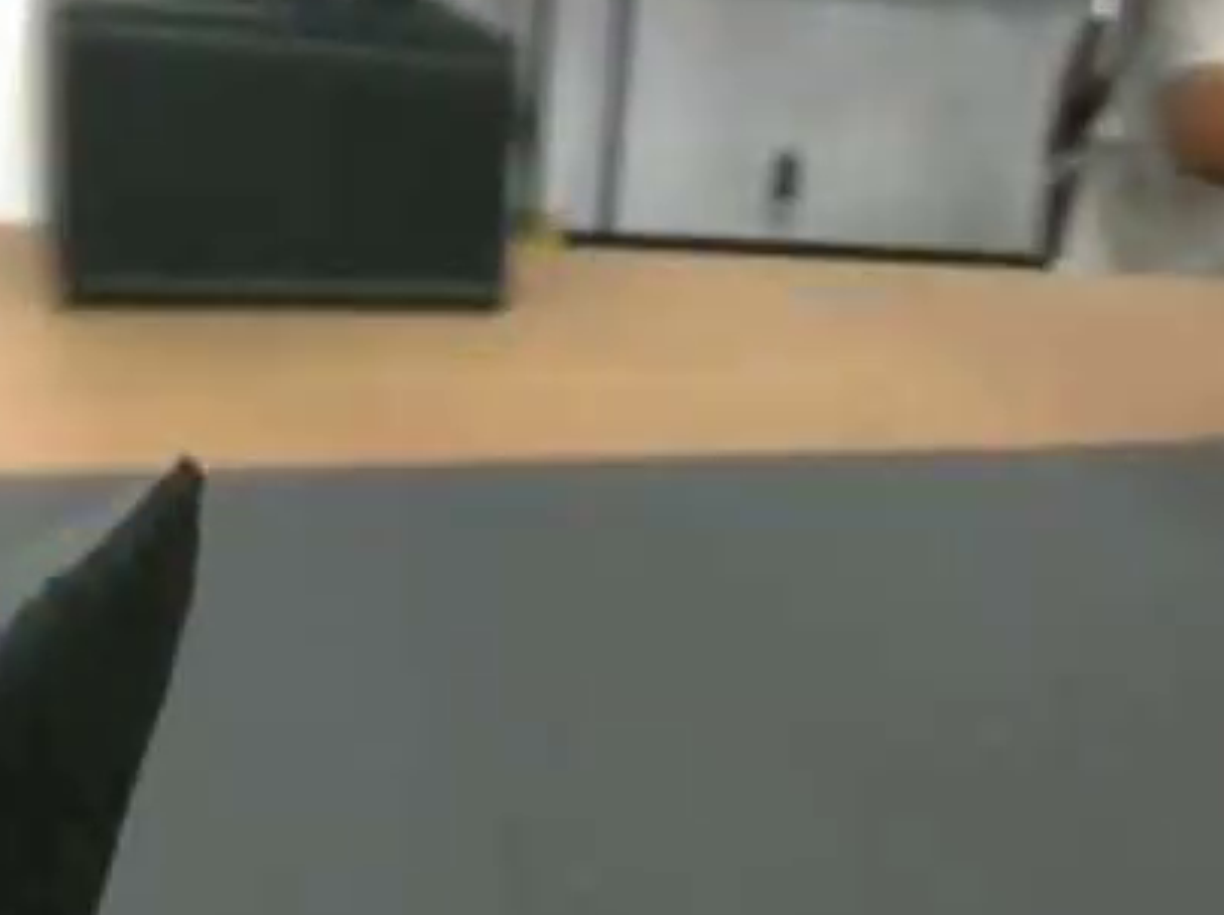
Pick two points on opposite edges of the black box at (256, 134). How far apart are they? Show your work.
Actual span ≈ 19.7 cm
Edges: (39, 132), (507, 137)
Span in the image = sqrt((507 - 39)^2 + (137 - 132)^2) = 468 px
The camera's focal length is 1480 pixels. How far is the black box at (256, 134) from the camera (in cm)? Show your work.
Depth = focal length * actual span / span in the image = 1480 * 19.7 / 468 = 62.3 cm
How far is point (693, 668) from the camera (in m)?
0.436
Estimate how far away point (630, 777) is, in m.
0.386
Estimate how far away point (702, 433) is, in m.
0.599
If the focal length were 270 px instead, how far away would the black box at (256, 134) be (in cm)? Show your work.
Depth = focal length * actual span / span in the image = 270 * 19.7 / 468 = 11.4 cm
